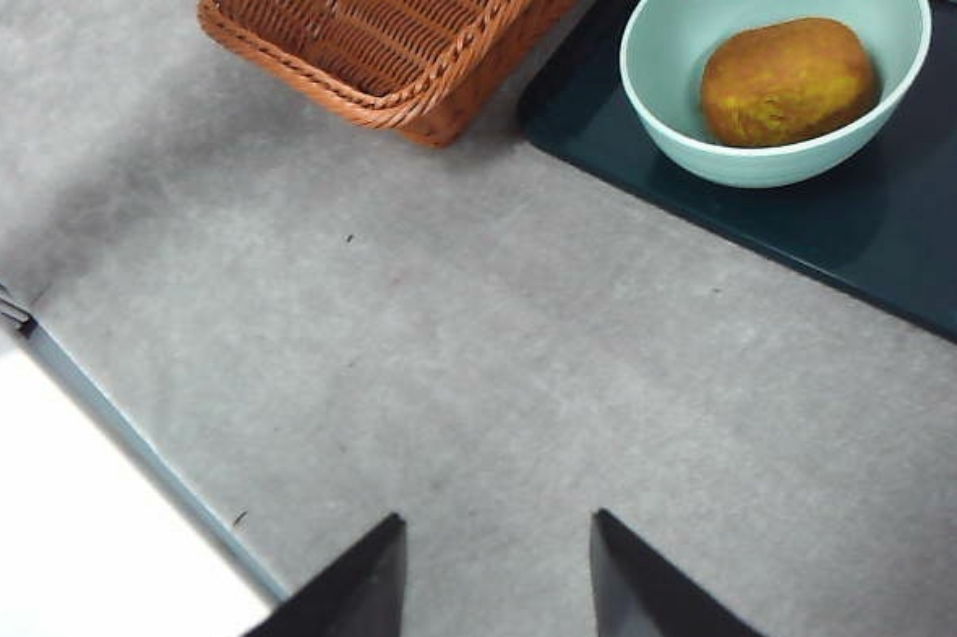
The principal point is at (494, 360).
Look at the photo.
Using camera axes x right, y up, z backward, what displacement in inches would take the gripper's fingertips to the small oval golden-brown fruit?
(4.6, 5.6, -7.0)
